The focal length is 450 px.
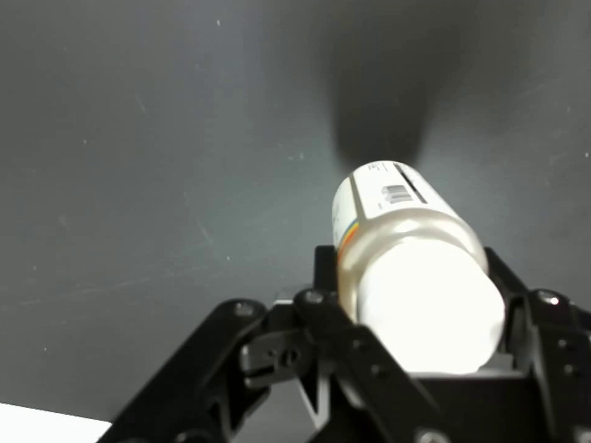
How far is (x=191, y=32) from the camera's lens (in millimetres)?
241

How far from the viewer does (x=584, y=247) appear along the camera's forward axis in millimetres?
268

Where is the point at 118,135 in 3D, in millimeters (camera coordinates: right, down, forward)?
(-104, -51, 276)

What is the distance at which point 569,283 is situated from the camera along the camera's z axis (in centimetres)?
28.1

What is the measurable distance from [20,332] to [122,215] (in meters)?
0.153

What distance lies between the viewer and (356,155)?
26.1 cm

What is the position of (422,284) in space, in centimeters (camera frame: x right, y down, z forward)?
(3.7, 1.8, 12.9)

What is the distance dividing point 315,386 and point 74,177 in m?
0.241

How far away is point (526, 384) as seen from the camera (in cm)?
9.1

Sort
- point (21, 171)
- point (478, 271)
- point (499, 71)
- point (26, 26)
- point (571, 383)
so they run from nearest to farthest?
point (571, 383)
point (478, 271)
point (499, 71)
point (26, 26)
point (21, 171)

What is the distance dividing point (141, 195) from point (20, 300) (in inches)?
5.68

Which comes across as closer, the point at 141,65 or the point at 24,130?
the point at 141,65

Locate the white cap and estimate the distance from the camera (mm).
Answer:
(433, 307), 127 mm

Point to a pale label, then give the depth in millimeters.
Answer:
(393, 190), 168 millimeters

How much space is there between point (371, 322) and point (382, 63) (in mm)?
155

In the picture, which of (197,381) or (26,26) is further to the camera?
(26,26)

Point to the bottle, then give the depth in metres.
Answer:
(406,224), 0.143 metres

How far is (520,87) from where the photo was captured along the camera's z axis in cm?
23.1

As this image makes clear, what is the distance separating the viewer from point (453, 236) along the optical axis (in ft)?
0.466

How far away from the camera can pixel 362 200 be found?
0.168m
